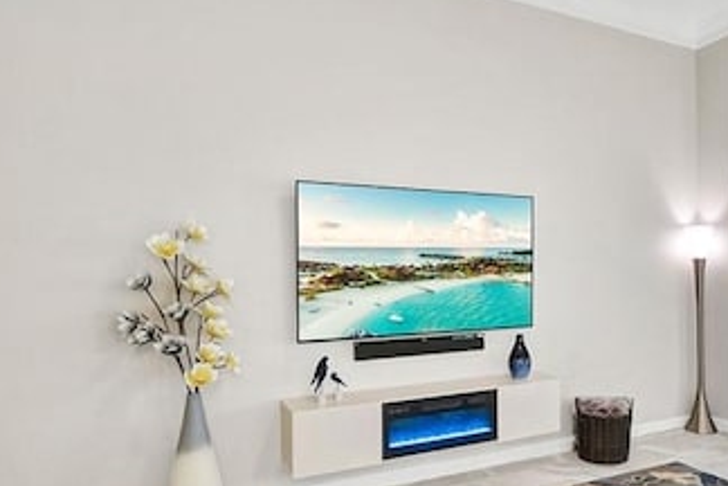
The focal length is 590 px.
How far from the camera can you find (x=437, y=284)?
3555 mm

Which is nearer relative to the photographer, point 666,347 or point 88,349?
point 88,349

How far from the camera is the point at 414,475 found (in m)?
3.48

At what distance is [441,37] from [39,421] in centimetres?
291

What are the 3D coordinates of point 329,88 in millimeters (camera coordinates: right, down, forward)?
(-144, -845, 3517)

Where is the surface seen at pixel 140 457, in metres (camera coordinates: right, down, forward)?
(-1.03, 1.05, 3.13)

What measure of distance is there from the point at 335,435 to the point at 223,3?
230 centimetres

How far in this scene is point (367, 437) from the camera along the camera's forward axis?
3179 millimetres

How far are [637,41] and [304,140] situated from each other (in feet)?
8.63

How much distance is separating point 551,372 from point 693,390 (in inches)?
54.7

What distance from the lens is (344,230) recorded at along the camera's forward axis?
134 inches

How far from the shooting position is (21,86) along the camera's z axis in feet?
10.2

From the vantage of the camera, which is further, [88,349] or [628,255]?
[628,255]

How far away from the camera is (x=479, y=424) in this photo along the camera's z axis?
3434 mm

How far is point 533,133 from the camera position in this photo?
391cm

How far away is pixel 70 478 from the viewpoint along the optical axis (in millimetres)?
3058

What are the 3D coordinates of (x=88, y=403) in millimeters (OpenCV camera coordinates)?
(-1223, 766, 3100)

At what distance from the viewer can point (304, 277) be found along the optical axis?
333cm

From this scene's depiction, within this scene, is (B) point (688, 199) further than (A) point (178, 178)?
Yes

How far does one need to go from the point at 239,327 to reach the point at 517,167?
198 cm

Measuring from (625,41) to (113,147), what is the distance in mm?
3386
